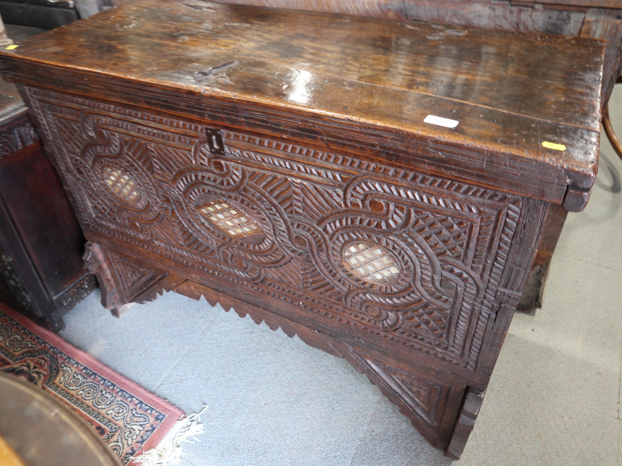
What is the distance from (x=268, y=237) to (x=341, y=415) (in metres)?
0.70

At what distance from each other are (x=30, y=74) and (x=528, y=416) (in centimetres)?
175

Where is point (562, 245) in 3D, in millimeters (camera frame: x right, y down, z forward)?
(1108, 56, 2106)

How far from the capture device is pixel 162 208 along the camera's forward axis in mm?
1336

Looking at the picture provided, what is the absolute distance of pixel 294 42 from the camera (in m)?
1.24

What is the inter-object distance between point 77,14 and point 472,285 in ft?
6.13

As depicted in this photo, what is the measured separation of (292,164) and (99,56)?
586 millimetres

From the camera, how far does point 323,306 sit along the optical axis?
1273 millimetres

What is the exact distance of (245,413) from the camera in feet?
5.07

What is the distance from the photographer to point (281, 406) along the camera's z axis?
1.57 metres

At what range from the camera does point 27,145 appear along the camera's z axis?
1.49m

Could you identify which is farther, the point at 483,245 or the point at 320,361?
the point at 320,361

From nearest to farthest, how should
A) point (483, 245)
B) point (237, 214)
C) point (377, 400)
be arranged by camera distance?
point (483, 245), point (237, 214), point (377, 400)

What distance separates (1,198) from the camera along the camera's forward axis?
1.49 meters

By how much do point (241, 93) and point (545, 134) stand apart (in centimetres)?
60

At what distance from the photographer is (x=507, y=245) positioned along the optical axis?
0.93m

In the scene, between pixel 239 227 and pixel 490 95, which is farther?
pixel 239 227

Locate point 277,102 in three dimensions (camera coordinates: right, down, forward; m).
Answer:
(-0.07, -0.26, 0.96)

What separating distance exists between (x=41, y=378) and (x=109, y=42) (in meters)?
1.17

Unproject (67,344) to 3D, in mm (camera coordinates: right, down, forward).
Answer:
(-913, 419, 1760)

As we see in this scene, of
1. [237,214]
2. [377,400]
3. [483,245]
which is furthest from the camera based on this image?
[377,400]

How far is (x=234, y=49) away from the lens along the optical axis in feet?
3.99

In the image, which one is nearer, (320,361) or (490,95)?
(490,95)
